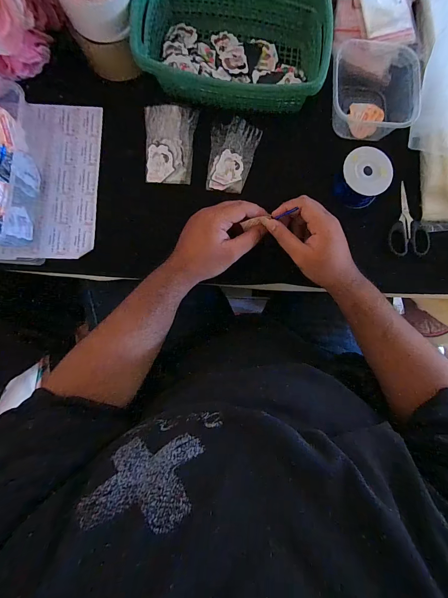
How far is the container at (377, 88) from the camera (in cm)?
41.9
